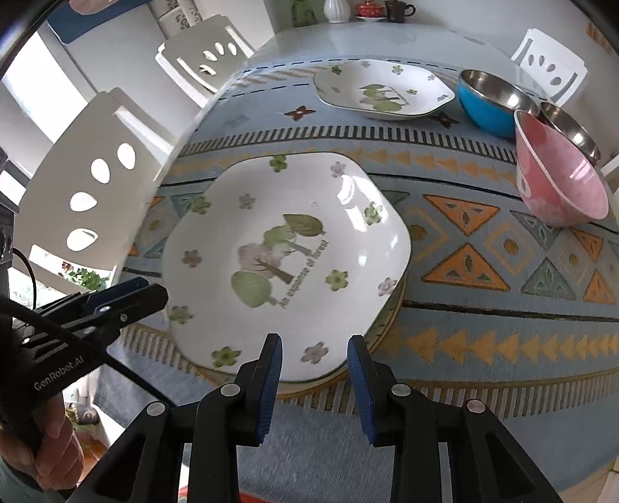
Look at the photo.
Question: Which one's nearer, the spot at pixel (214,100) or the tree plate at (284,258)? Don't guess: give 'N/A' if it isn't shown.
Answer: The tree plate at (284,258).

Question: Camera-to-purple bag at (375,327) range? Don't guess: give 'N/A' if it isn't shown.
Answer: N/A

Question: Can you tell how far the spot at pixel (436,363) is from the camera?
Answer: About 154 millimeters.

